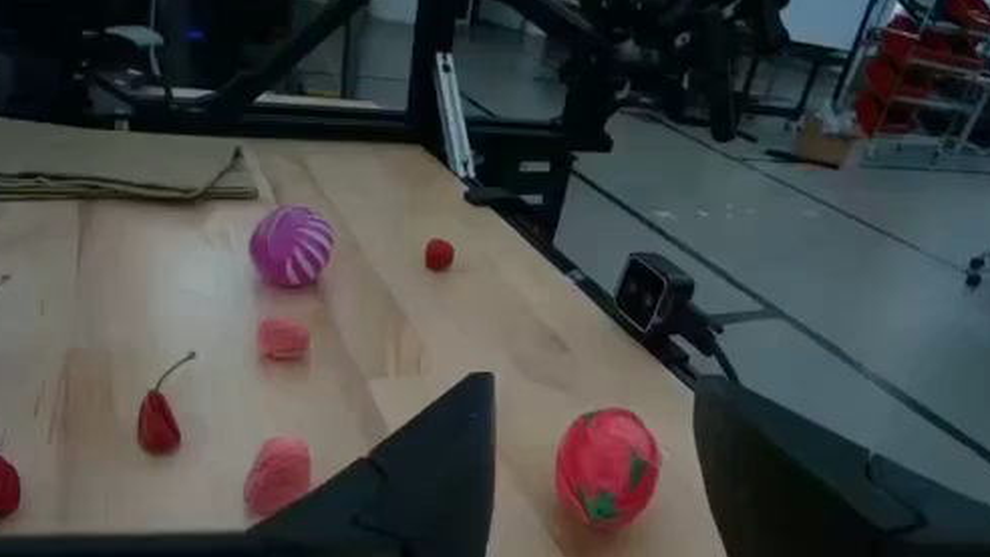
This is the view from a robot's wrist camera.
### How far ahead of your fingertips is the thin stem at pixel column 3, row 280, counting only the way the gripper faces (m)?
0.258m.

### is the gripper right of the small red berry at pixel column 437, row 250
Yes.

### By how much, and which way, is the thin stem at pixel column 3, row 280 off to the side of the gripper (m)?
Left: 0.322m.

### Tell me how much farther the gripper must advance to line up with the small red berry at pixel column 437, row 250. (in m)
0.389m.

